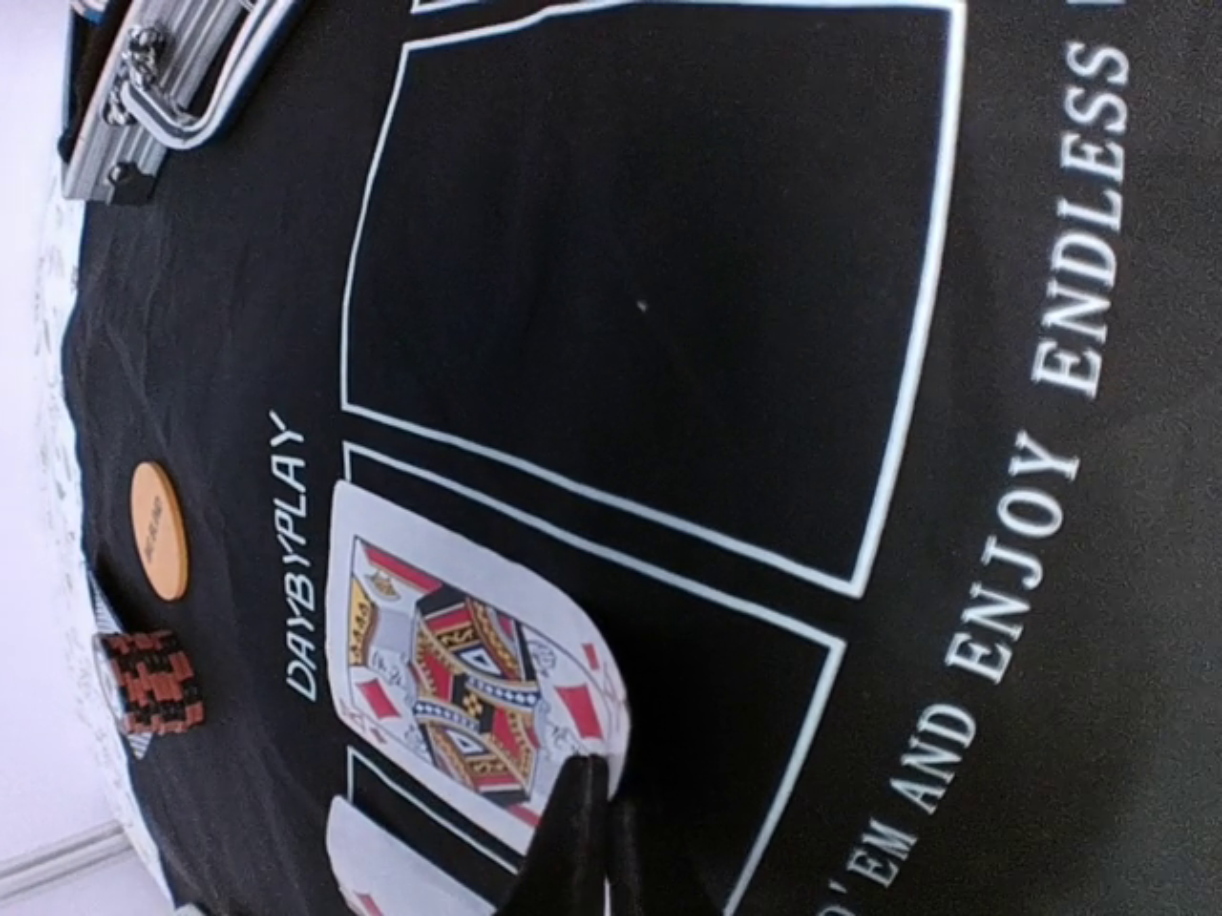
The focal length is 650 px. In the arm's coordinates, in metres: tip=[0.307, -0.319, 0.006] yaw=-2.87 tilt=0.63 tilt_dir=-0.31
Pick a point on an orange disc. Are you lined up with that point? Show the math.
Orange disc: at (159, 529)
Going straight down, the gripper lands at: (608, 778)
Offset right in the picture ≈ -0.175 m
Offset up in the picture ≈ 0.017 m
Picture right, in the arm's axes = (cos(yaw), sin(yaw)) = (cos(-2.87), sin(-2.87)) = (-0.963, -0.268)
Picture up, in the arm's axes = (-sin(yaw), cos(yaw)) = (0.268, -0.963)
Move = offset right × picture right + offset up × picture up = -0.175 × (-0.963, -0.268) + 0.017 × (0.268, -0.963) = (0.173, 0.031) m
New position = tip + move = (0.307, -0.319) + (0.173, 0.031) = (0.480, -0.288) m
Distance to move = √(0.173² + 0.031²) = 0.176 m
Lined up (within 0.02 m)? 0.176 ≥ 0.02, so no
